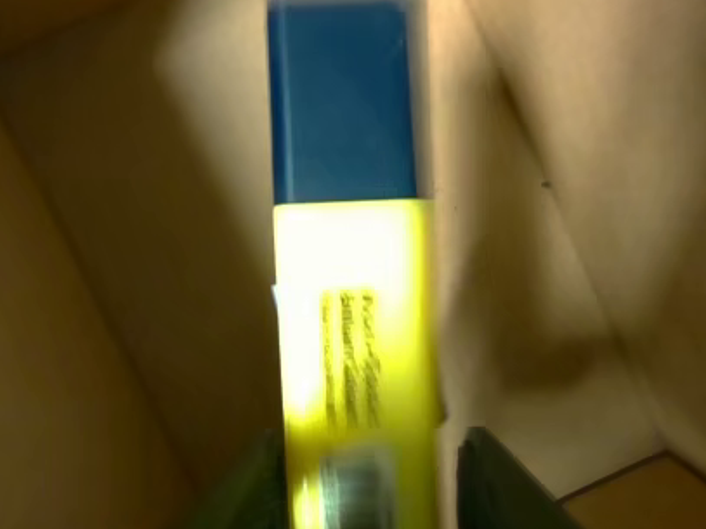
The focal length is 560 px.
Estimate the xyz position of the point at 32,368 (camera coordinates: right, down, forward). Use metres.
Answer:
(-0.070, 0.023, 0.125)

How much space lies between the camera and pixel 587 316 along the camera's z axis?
0.160 meters

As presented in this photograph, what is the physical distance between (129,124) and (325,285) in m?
0.107

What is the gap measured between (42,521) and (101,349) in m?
0.053

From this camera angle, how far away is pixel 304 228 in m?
0.075

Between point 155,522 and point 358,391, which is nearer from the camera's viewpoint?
point 358,391

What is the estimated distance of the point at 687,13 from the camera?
78 millimetres

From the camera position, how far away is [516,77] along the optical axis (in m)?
0.144

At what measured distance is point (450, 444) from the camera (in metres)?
0.163

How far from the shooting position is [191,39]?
0.154m

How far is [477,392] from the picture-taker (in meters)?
0.162

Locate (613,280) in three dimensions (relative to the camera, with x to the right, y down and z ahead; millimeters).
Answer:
(67, 4, 142)

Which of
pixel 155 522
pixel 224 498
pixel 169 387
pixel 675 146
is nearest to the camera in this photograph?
pixel 224 498

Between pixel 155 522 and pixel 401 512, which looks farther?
pixel 155 522

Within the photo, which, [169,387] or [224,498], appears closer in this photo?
[224,498]

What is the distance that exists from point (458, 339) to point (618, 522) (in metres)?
0.064

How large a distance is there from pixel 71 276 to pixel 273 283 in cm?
5.4

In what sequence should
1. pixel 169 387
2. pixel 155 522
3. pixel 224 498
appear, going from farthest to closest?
pixel 169 387 → pixel 155 522 → pixel 224 498

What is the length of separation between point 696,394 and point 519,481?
8.1 centimetres

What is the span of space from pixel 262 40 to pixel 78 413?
106 millimetres

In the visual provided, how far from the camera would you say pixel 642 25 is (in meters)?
0.088

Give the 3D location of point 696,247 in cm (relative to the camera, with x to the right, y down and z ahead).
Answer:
(6.3, -0.3, 10.1)

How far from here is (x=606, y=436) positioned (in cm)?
16.3
